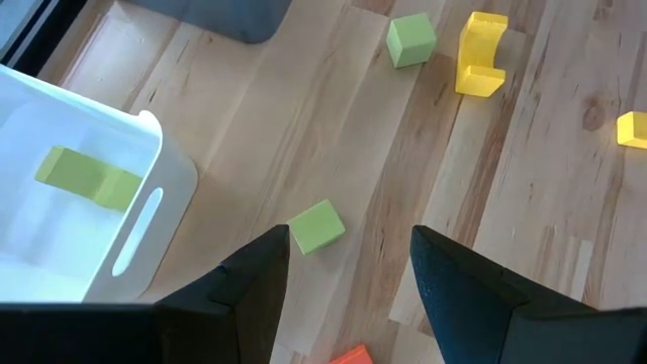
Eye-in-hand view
How much more forward travel do the fingers need to be level with the small light green cube block located at <411, 39>? Answer: 196 millimeters
What translation, sideways and vertical only, points the jaws at the small light green cube block located at <411, 39>? Answer: 60 millimeters right and 76 millimeters up
Aligning with the yellow block located at <632, 132>. Lateral correction? Vertical correction? Answer: 240 millimeters right and 5 millimeters up
if the hand moves 99 millimeters straight ahead, does it still fall short of the yellow block located at <632, 132> Answer: yep
